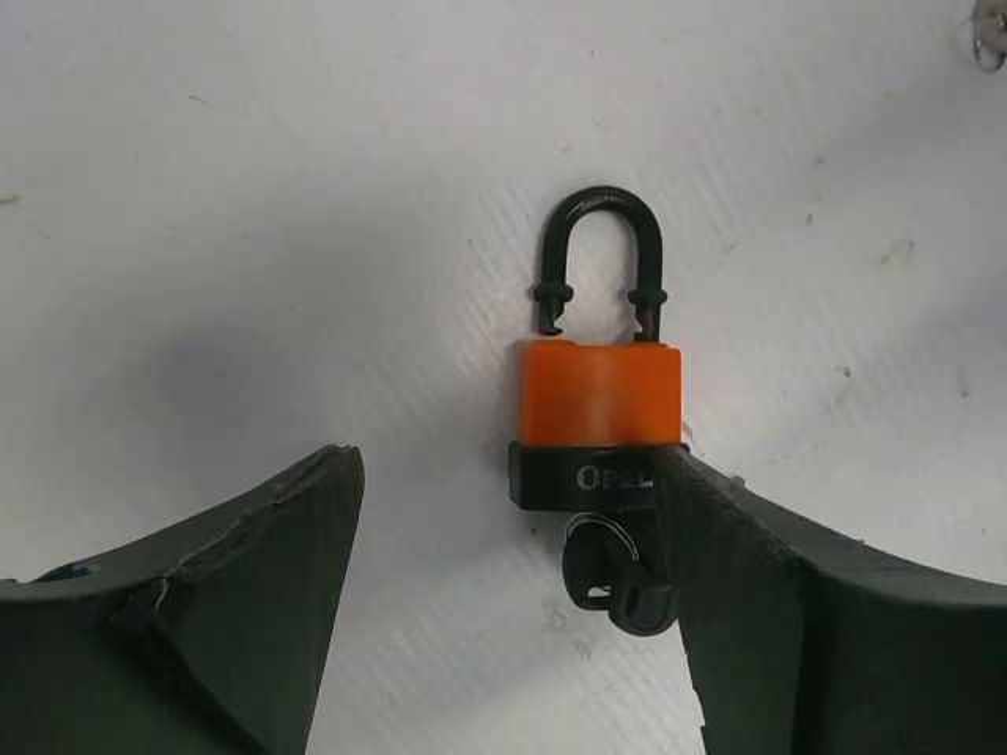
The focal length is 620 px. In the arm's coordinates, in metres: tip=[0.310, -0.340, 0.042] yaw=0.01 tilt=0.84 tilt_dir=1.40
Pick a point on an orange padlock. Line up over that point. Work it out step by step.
Orange padlock: at (600, 398)
Where the gripper would land: (490, 445)
Error right in the image ≈ 0.024 m
Error up in the image ≈ 0.015 m
Image right, in the arm's axes = (cos(yaw), sin(yaw)) = (cos(0.01), sin(0.01)) = (1.000, 0.010)
Image up, in the arm's axes = (-sin(yaw), cos(yaw)) = (-0.010, 1.000)
Move = error right × image right + error up × image up = 0.024 × (1.000, 0.010) + 0.015 × (-0.010, 1.000) = (0.024, 0.015) m
Goal = tip + move = (0.310, -0.340) + (0.024, 0.015) = (0.334, -0.325) m
Distance to move = √(0.024² + 0.015²) = 0.028 m
Already lined up (within 0.02 m)? 0.028 ≥ 0.02, so no
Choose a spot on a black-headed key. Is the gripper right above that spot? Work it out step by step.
Black-headed key: at (617, 585)
Where the gripper would land: (490, 445)
Error right in the image ≈ 0.030 m
Error up in the image ≈ -0.033 m
Image right, in the arm's axes = (cos(yaw), sin(yaw)) = (cos(0.01), sin(0.01)) = (1.000, 0.010)
Image up, in the arm's axes = (-sin(yaw), cos(yaw)) = (-0.010, 1.000)
Move = error right × image right + error up × image up = 0.030 × (1.000, 0.010) + (-0.033) × (-0.010, 1.000) = (0.030, -0.033) m
Goal = tip + move = (0.310, -0.340) + (0.030, -0.033) = (0.340, -0.373) m
Distance to move = √(0.030² + (-0.033)²) = 0.045 m
Lined up (within 0.02 m)? 0.045 ≥ 0.02, so no
